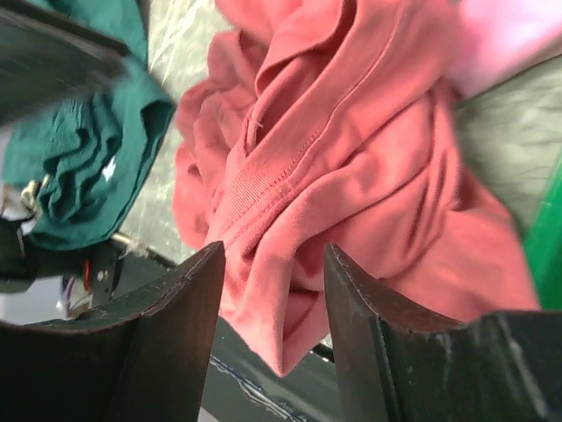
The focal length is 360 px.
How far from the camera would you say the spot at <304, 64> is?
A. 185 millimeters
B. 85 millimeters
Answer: A
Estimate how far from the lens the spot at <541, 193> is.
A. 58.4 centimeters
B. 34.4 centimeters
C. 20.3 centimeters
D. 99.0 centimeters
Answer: C
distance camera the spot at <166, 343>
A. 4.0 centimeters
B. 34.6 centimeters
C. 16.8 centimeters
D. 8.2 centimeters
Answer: D
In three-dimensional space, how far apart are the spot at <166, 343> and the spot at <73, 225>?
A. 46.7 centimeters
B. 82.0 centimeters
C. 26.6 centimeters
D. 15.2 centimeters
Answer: A
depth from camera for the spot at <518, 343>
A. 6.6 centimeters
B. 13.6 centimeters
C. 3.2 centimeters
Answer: C
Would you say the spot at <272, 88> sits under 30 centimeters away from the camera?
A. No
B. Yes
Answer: B
